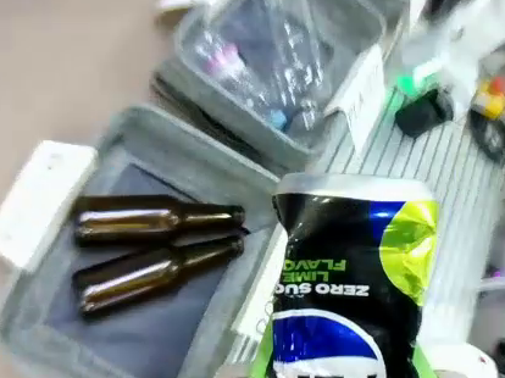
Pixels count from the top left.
1. What gripper opening do I need for the brown bottle at pixel (x=132, y=277)?
Options: 0.05 m | 0.02 m
0.05 m
2. camera to the brown bottle at pixel (x=132, y=277) distance pls
Options: 0.93 m | 0.44 m
0.44 m
